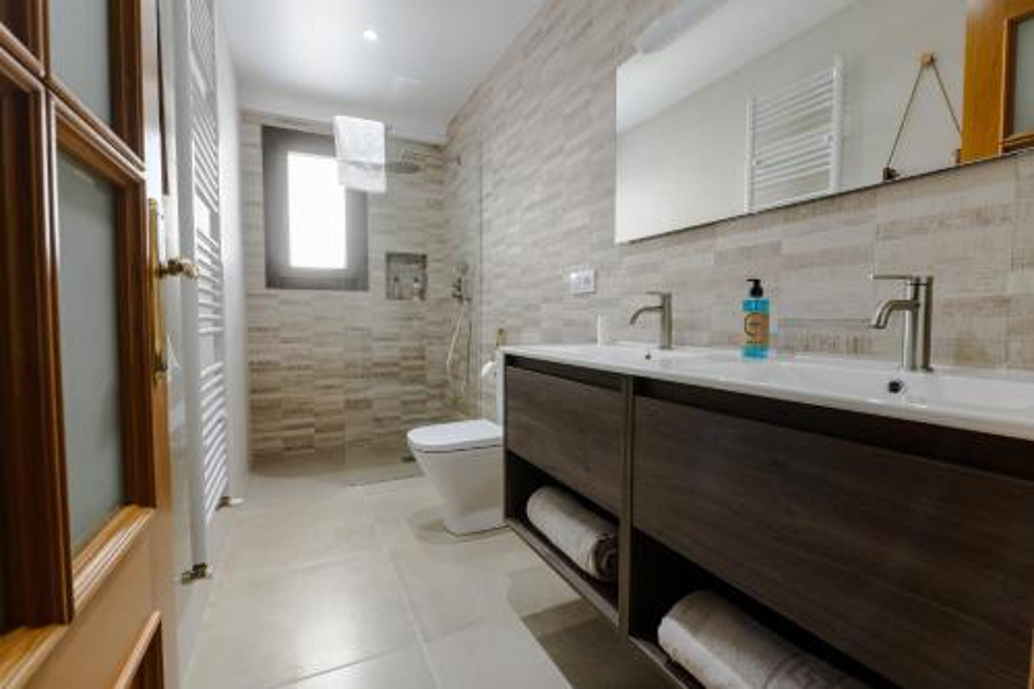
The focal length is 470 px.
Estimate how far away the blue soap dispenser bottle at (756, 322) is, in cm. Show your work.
Endpoints: (756, 277), (757, 358)
Physical size ~ 21.0 cm
Size in the image = sqrt((757 - 756)**2 + (358 - 277)**2) = 81 px
Distance = focal length * physical size / size in the image = 470 * 21.0 / 81 = 121.9 cm
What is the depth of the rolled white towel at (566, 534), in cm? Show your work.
Endpoints: (527, 499), (616, 565)
Physical size ~ 31.9 cm
Size in the image = sqrt((616 - 527)**2 + (565 - 499)**2) = 111 px
Distance = focal length * physical size / size in the image = 470 * 31.9 / 111 = 135.1 cm
